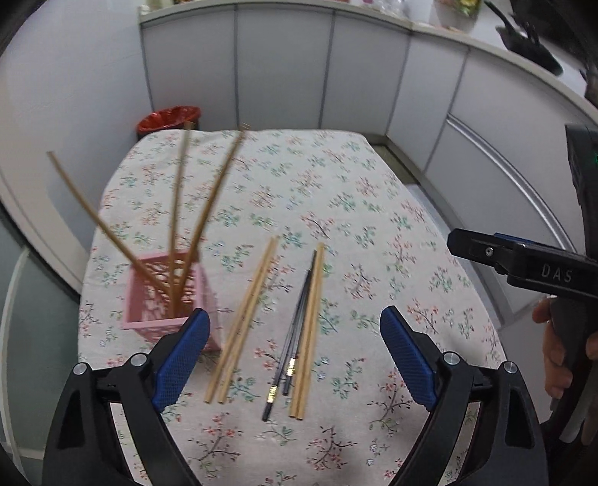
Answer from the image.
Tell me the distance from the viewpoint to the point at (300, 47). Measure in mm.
Depth: 740 millimeters.
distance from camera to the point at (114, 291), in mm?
Maybe 257 millimeters.
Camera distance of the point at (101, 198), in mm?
Somewhere near 472 millimeters.
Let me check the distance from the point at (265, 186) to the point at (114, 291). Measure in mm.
Roughly 310 millimeters.
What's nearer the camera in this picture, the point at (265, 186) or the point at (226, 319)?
Closer: the point at (226, 319)
